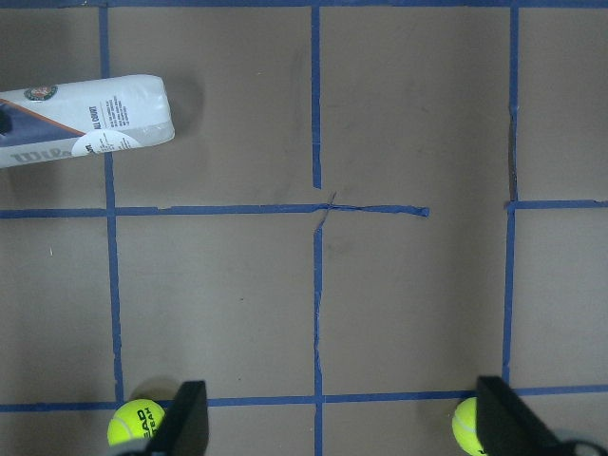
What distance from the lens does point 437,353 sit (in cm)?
55.2

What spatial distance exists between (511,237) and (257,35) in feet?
1.277

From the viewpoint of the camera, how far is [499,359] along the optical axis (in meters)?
0.556

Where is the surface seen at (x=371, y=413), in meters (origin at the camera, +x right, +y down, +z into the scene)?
(0.084, 0.232, 0.556)

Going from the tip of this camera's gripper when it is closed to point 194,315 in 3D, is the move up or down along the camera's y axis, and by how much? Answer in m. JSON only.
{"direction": "down", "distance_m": 0.047}

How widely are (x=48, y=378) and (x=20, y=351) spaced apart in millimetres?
47

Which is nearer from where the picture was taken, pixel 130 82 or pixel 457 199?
pixel 130 82

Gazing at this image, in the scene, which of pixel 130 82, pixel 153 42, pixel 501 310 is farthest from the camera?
pixel 501 310

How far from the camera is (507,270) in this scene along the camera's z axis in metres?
0.547

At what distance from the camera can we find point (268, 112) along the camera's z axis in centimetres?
51.9

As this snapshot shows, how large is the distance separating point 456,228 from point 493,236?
1.87 inches

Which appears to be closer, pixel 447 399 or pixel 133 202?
pixel 133 202

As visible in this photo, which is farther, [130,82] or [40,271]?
[40,271]

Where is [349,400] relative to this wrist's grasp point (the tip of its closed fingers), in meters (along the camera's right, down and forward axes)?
(0.043, 0.156, 0.393)

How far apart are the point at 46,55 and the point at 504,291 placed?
0.614 metres

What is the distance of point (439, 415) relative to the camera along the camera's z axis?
1.834ft

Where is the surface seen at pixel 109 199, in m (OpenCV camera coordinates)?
(-0.231, -0.035, 0.520)

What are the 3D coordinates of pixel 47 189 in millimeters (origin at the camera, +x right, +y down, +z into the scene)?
(-302, -47, 516)

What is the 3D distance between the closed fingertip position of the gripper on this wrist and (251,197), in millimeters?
387

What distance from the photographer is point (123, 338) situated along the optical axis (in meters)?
0.535

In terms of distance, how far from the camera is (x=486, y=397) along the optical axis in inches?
5.36

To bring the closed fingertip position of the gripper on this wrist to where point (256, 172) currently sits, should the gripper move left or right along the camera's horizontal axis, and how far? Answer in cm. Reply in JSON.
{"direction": "left", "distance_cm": 7.1}

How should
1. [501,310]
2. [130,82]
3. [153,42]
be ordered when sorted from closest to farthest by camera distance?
[130,82] → [153,42] → [501,310]

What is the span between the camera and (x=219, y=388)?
0.545m

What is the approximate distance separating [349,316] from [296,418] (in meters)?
0.145

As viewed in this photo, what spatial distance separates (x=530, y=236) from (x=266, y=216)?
32.6cm

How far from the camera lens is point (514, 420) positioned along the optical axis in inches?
4.63
